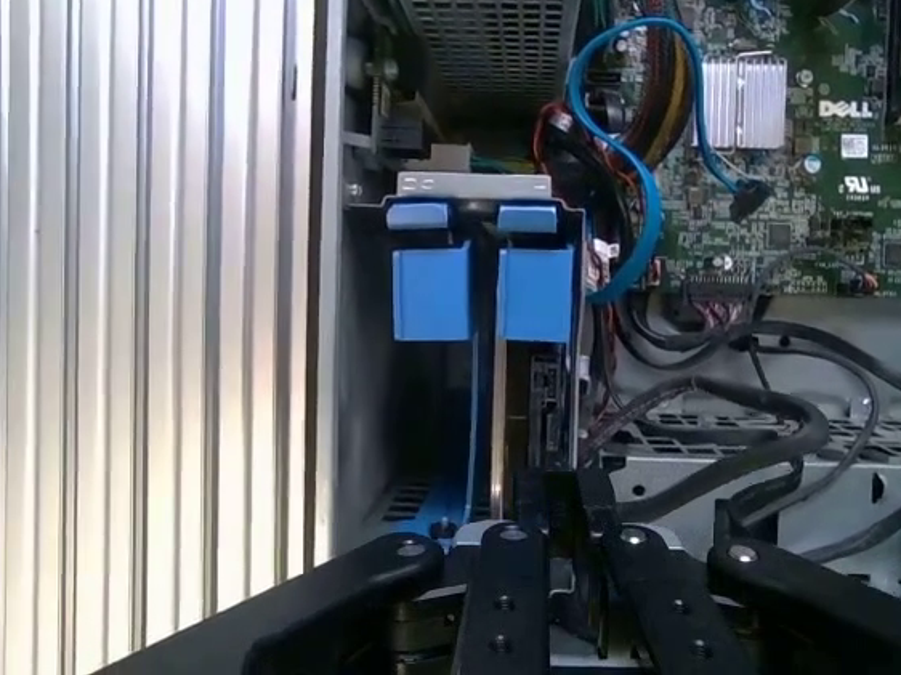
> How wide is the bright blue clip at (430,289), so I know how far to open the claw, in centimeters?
Something like 2.1 centimeters.
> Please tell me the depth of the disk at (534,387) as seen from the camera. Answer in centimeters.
About 18.6 centimeters from the camera.
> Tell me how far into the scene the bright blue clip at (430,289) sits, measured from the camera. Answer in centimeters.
The depth is 18.1 centimeters.
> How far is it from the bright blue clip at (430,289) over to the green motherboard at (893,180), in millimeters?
~251 millimeters
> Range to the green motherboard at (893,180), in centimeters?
Approximately 30.7 centimeters.
